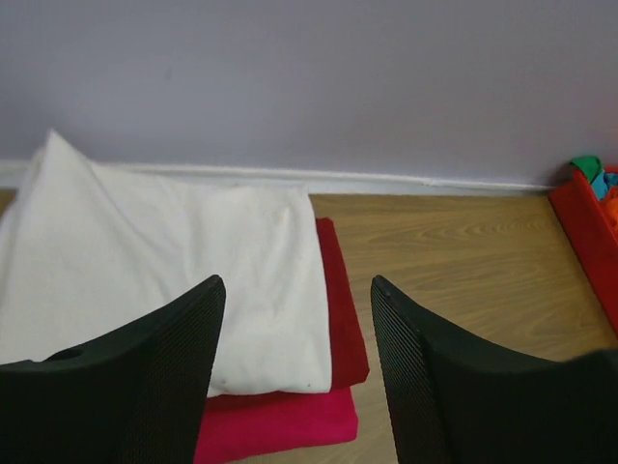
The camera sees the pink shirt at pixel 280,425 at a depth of 0.34 m.
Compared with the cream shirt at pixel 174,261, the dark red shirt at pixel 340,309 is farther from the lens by 0.07 m.
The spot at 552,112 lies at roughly 0.52 m from the camera.
